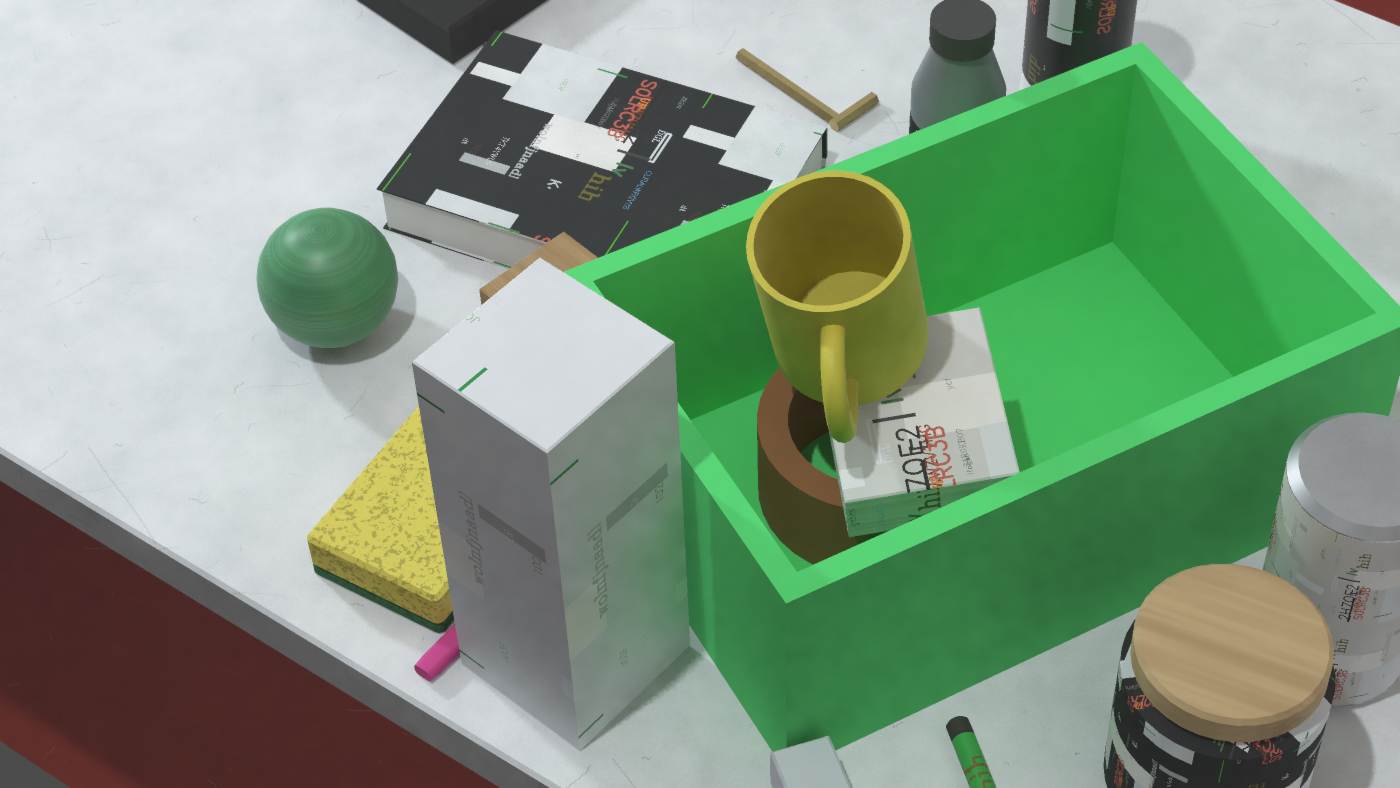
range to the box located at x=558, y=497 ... 98.6 centimeters
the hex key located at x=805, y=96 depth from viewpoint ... 136.4 centimeters
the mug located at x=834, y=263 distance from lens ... 114.6 centimeters
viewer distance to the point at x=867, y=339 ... 108.0 centimeters
